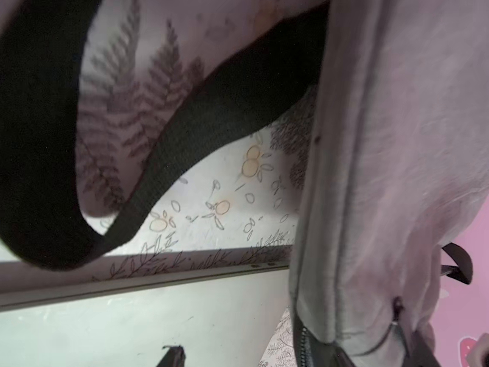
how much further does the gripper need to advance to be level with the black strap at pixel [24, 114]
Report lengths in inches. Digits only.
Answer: 0.7
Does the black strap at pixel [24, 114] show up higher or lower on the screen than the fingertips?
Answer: higher
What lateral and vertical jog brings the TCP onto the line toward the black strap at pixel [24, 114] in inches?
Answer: 2.5 left and 2.8 up
